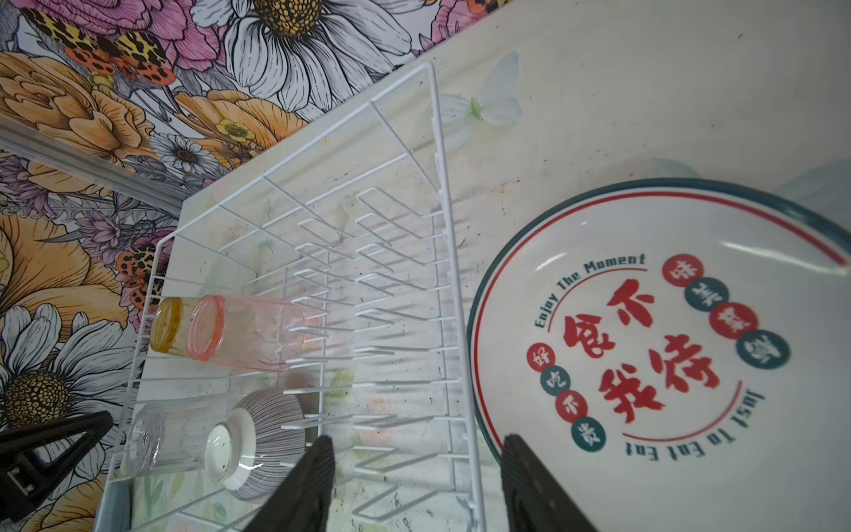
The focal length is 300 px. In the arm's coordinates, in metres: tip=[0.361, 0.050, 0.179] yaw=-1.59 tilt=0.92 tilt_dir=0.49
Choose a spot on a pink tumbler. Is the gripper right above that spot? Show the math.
Pink tumbler: at (240, 335)
Spot straight below the gripper: (474, 430)
Error right in the image ≈ -0.253 m
Error up in the image ≈ 0.063 m
Image right, in the arm's axes = (cos(yaw), sin(yaw)) = (cos(-1.59), sin(-1.59)) = (-0.019, -1.000)
Image up, in the arm's axes = (-sin(yaw), cos(yaw)) = (1.000, -0.019)
Move = error right × image right + error up × image up = -0.253 × (-0.019, -1.000) + 0.063 × (1.000, -0.019) = (0.068, 0.252) m
Target = tip + move = (0.361, 0.050) + (0.068, 0.252) = (0.429, 0.302) m
Distance to move = √(0.068² + 0.252²) = 0.261 m
Lined up (within 0.02 m)? 0.261 ≥ 0.02, so no
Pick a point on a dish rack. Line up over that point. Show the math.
Dish rack: at (332, 235)
Spot straight below the gripper: (474, 430)
Error right in the image ≈ -0.235 m
Error up in the image ≈ 0.198 m
Image right, in the arm's axes = (cos(yaw), sin(yaw)) = (cos(-1.59), sin(-1.59)) = (-0.019, -1.000)
Image up, in the arm's axes = (-sin(yaw), cos(yaw)) = (1.000, -0.019)
Move = error right × image right + error up × image up = -0.235 × (-0.019, -1.000) + 0.198 × (1.000, -0.019) = (0.202, 0.231) m
Target = tip + move = (0.361, 0.050) + (0.202, 0.231) = (0.563, 0.281) m
Distance to move = √(0.202² + 0.231²) = 0.307 m
Lined up before the move (within 0.02 m)? 0.307 ≥ 0.02, so no
